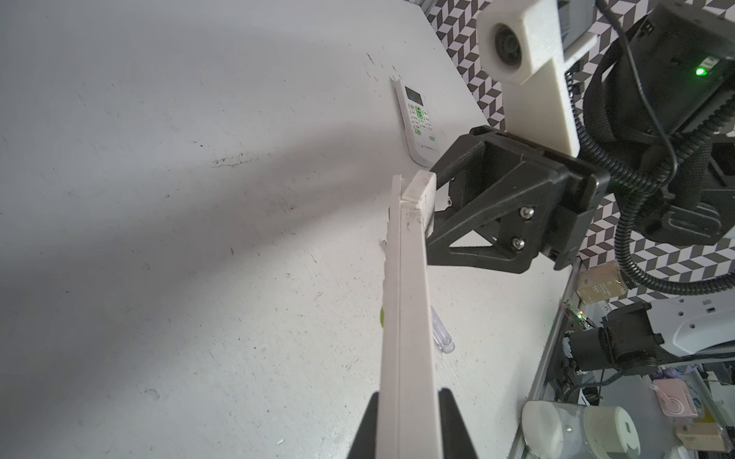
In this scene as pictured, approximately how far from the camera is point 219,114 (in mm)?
295

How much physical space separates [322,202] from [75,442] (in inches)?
9.03

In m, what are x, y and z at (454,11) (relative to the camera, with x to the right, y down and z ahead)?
(0.221, -0.505, 0.707)

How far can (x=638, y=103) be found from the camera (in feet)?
0.510

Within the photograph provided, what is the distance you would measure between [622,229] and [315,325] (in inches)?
9.98

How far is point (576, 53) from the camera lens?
0.132 m

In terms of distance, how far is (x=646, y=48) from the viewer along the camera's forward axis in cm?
15.1

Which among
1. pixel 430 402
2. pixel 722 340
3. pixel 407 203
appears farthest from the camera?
pixel 722 340

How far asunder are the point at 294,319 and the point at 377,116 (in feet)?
1.031

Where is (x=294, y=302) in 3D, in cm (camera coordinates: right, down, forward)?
(-6.2, 6.2, 25.4)

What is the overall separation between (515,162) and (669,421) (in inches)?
37.42

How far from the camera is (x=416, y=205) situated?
117mm

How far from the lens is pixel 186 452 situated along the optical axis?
7.16 inches

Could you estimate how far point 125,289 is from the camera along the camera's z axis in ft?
0.664

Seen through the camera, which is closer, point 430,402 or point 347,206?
point 430,402

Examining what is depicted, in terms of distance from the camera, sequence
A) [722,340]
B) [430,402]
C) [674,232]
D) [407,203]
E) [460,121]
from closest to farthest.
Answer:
[430,402], [407,203], [674,232], [722,340], [460,121]

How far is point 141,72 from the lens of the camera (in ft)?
0.893

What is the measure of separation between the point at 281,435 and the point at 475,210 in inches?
8.05

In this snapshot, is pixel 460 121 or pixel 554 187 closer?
pixel 554 187

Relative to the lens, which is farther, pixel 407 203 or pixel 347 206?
pixel 347 206

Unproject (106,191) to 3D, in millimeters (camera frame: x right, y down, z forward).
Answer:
(-180, -24, 221)

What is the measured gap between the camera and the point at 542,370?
411mm

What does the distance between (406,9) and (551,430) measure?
0.801m
